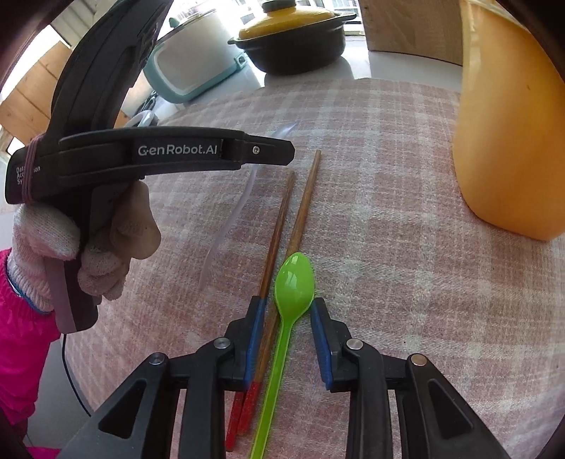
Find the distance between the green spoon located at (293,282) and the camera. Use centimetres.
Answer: 11.7 cm, roughly.
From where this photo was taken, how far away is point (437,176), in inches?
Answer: 5.0 in or so.
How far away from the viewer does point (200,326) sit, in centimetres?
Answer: Maybe 14.7 cm.
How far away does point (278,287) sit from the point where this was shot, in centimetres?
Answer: Roughly 12.1 cm from the viewpoint.
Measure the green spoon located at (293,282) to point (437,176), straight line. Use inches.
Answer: Close to 5.1 in.
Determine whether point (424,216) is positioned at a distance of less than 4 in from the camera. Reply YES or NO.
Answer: NO
